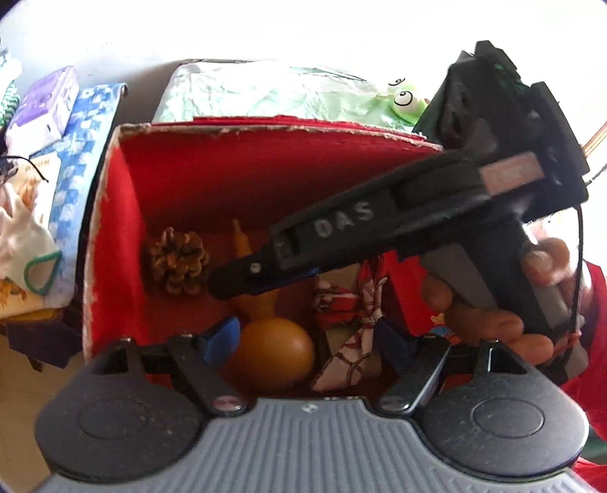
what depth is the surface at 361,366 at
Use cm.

19.7 cm.

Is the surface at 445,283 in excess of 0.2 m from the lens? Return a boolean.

False

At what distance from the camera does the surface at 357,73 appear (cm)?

54.4 cm.

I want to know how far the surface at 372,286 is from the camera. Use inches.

9.3 in.

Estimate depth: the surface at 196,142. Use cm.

15.9 cm.

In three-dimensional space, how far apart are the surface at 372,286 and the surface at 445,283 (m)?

0.107 m.

